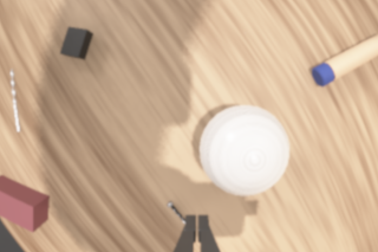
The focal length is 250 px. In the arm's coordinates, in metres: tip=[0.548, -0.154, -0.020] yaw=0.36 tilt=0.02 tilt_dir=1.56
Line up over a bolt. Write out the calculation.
Bolt: at (174, 208)
Going straight down, the gripper lands at: (196, 197)
Error right in the picture ~ -0.018 m
Error up in the picture ~ -0.008 m
Picture right, in the arm's axes = (cos(yaw), sin(yaw)) = (cos(0.36), sin(0.36)) = (0.936, 0.352)
Picture up, in the arm's axes = (-sin(yaw), cos(yaw)) = (-0.352, 0.936)
Move = error right * picture right + error up * picture up = -0.018 * (0.936, 0.352) + (-0.008) * (-0.352, 0.936) = (-0.014, -0.014) m
Target = tip + move = (0.548, -0.154) + (-0.014, -0.014) = (0.534, -0.168) m
Distance to move = sqrt((-0.014)**2 + (-0.014)**2) = 0.01980 m
Lined up already (within 0.02 m)? 0.01980 < 0.02, so yes
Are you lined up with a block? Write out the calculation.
Block: at (77, 43)
Going straight down, the gripper lands at: (196, 197)
Error right in the picture ~ -0.089 m
Error up in the picture ~ 0.119 m
Picture right, in the arm's axes = (cos(yaw), sin(yaw)) = (cos(0.36), sin(0.36)) = (0.936, 0.352)
Picture up, in the arm's axes = (-sin(yaw), cos(yaw)) = (-0.352, 0.936)
Move = error right * picture right + error up * picture up = -0.089 * (0.936, 0.352) + 0.119 * (-0.352, 0.936) = (-0.125, 0.080) m
Target = tip + move = (0.548, -0.154) + (-0.125, 0.080) = (0.423, -0.074) m
Distance to move = sqrt((-0.125)**2 + 0.080**2) = 0.148 m
Lined up (within 0.02 m)? 0.148 >= 0.02, so no
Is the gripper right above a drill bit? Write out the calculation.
Drill bit: at (14, 102)
Going straight down, the gripper lands at: (196, 197)
Error right in the picture ~ -0.159 m
Error up in the picture ~ 0.080 m
Picture right, in the arm's axes = (cos(yaw), sin(yaw)) = (cos(0.36), sin(0.36)) = (0.936, 0.352)
Picture up, in the arm's axes = (-sin(yaw), cos(yaw)) = (-0.352, 0.936)
Move = error right * picture right + error up * picture up = -0.159 * (0.936, 0.352) + 0.080 * (-0.352, 0.936) = (-0.177, 0.019) m
Target = tip + move = (0.548, -0.154) + (-0.177, 0.019) = (0.371, -0.135) m
Distance to move = sqrt((-0.177)**2 + 0.019**2) = 0.178 m
Lined up (within 0.02 m)? 0.178 >= 0.02, so no
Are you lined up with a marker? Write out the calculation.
Marker: at (354, 58)
Going straight down, the gripper lands at: (196, 197)
Error right in the picture ~ 0.120 m
Error up in the picture ~ 0.113 m
Picture right, in the arm's axes = (cos(yaw), sin(yaw)) = (cos(0.36), sin(0.36)) = (0.936, 0.352)
Picture up, in the arm's axes = (-sin(yaw), cos(yaw)) = (-0.352, 0.936)
Move = error right * picture right + error up * picture up = 0.120 * (0.936, 0.352) + 0.113 * (-0.352, 0.936) = (0.073, 0.148) m
Target = tip + move = (0.548, -0.154) + (0.073, 0.148) = (0.621, -0.006) m
Distance to move = sqrt(0.073**2 + 0.148**2) = 0.165 m
Lined up (within 0.02 m)? 0.165 >= 0.02, so no
